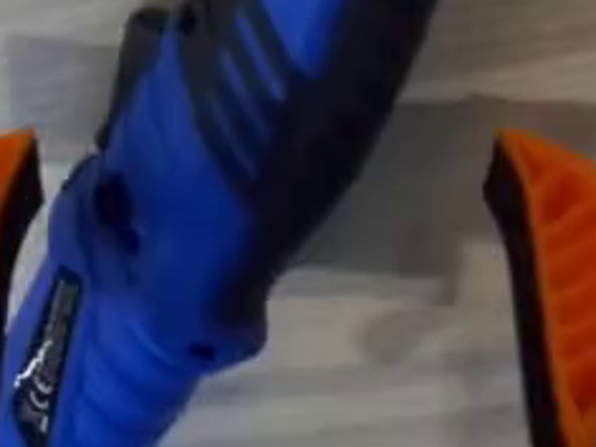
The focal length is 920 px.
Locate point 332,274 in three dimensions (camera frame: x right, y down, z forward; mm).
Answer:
(8, 12, 234)

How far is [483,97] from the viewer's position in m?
0.207

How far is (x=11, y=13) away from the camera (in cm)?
20.6

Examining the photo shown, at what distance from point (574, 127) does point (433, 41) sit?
0.038m

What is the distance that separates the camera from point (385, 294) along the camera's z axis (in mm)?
236

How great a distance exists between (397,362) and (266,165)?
0.086 meters

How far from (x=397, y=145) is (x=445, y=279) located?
3.8 centimetres

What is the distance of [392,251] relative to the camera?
22.9 centimetres

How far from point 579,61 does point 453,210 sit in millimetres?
45

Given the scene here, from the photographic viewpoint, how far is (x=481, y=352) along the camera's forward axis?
0.242 m

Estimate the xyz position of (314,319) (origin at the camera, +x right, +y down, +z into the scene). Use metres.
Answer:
(0.004, 0.024, 0.241)

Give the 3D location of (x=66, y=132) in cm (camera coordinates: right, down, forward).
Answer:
(-5.6, -2.2, 22.0)

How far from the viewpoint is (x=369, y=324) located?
24.1 centimetres

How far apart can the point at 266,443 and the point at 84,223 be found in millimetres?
93

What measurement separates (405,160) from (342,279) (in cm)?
3.6

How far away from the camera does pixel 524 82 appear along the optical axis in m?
0.205

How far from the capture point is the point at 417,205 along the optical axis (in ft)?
0.730

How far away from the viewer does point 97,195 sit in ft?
0.667
